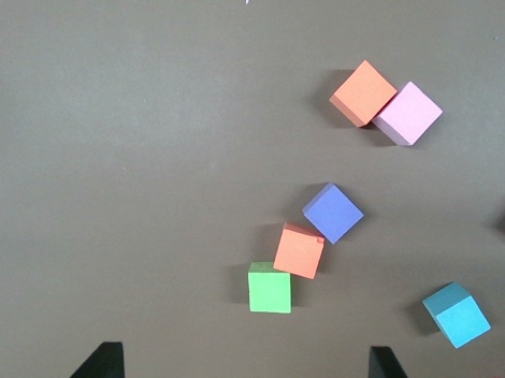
**Question:** The light blue block at <332, 214> would vanish from the frame earliest under a pan in which direction, right or left?
(A) left
(B) right
**Answer:** A

**Question:** Is a left pan the correct fix for the light blue block at <332, 214> being off-centre?
(A) yes
(B) no
**Answer:** B

**Question:** When a scanner sweeps this picture from top to bottom, does it reach the green cube at <268, 284> earlier than the light blue block at <332, 214>?
(A) no
(B) yes
**Answer:** A

